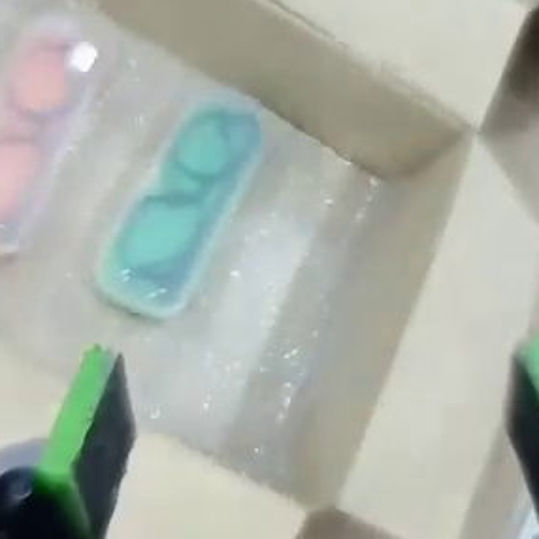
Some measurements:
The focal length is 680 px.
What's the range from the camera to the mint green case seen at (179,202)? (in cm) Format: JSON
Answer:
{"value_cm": 43.0}
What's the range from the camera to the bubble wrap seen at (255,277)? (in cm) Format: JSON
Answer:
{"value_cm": 45.5}
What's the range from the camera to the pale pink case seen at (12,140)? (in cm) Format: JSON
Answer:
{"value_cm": 43.0}
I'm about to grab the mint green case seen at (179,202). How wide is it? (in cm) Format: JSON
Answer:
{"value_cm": 5.8}
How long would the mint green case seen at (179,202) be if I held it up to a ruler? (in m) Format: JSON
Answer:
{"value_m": 0.155}
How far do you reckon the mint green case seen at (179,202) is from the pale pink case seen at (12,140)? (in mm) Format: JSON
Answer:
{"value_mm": 122}
